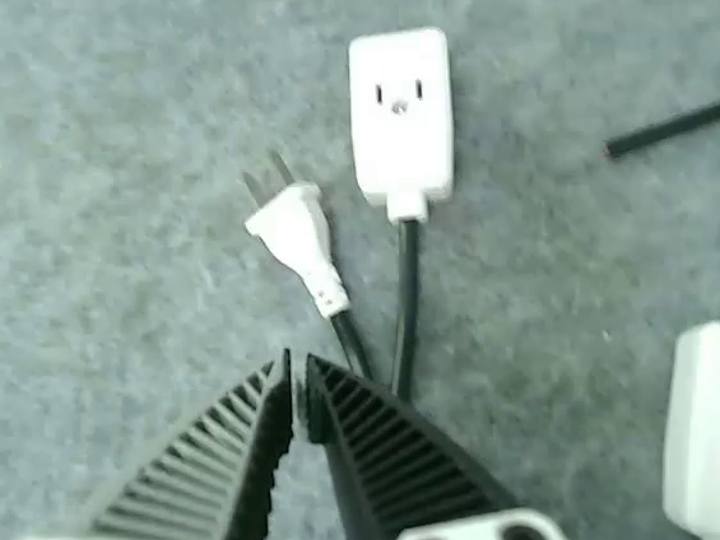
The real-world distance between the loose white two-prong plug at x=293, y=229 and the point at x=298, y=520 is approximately 7.7 cm.
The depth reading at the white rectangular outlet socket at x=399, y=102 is 16.0 cm.
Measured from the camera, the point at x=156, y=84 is 19.6 cm away.
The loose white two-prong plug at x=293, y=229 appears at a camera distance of 16.1 cm.
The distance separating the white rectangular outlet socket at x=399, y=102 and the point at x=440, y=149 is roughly 1.8 cm.
